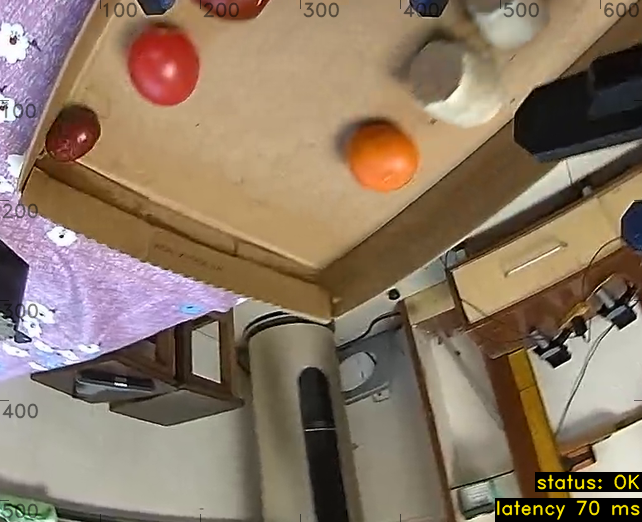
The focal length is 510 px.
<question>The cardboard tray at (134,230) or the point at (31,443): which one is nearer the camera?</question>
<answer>Of the cardboard tray at (134,230) and the point at (31,443), the camera is closer to the cardboard tray at (134,230).</answer>
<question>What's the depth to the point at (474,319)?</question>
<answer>In camera coordinates, the point at (474,319) has a depth of 1663 millimetres.</answer>
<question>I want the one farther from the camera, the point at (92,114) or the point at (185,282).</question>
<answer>Comparing the point at (92,114) with the point at (185,282), the object at greater depth is the point at (185,282).</answer>
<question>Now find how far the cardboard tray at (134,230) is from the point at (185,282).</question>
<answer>A straight line from the point at (185,282) to the cardboard tray at (134,230) would be 98 millimetres long.</answer>
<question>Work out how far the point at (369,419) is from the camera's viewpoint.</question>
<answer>In camera coordinates, the point at (369,419) has a depth of 2111 millimetres.</answer>
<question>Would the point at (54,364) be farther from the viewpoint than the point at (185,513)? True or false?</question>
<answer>false</answer>
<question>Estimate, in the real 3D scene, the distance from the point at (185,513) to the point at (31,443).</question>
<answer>A string stretched from the point at (185,513) to the point at (31,443) would measure 630 millimetres.</answer>
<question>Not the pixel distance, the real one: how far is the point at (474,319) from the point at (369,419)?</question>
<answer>The distance separating the point at (474,319) and the point at (369,419) is roughly 718 millimetres.</answer>
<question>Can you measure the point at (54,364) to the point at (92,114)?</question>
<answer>The distance of the point at (54,364) from the point at (92,114) is about 337 millimetres.</answer>
